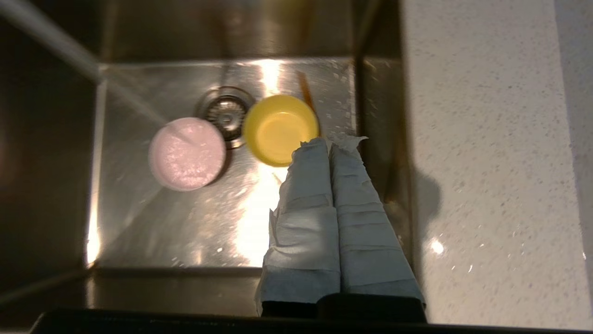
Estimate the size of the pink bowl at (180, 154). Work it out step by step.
Actual size ≈ 12.5 cm
Edge pixels: (149, 154), (225, 154)
Size in pixels = 225 − 149 = 76 px
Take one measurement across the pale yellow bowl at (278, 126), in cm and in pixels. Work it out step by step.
Actual size ≈ 12.1 cm
Edge pixels: (253, 152), (304, 102)
Size in pixels = √((304 − 253)² + (152 − 102)²) = 71 px
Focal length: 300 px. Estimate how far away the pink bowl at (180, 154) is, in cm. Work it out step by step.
Distance from the camera = focal length × actual size / size in pixels = 300 × 12.5 / 76 = 49.3 cm
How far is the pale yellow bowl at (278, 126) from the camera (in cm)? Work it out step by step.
Distance from the camera = focal length × actual size / size in pixels = 300 × 12.1 / 71 = 51.1 cm
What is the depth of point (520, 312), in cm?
27.6
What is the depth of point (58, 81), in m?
0.474
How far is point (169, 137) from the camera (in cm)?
49.1
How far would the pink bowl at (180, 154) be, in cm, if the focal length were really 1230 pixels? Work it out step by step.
Distance from the camera = focal length × actual size / size in pixels = 1230 × 12.5 / 76 = 202.3 cm
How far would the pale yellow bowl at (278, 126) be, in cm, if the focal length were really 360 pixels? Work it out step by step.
Distance from the camera = focal length × actual size / size in pixels = 360 × 12.1 / 71 = 61.4 cm
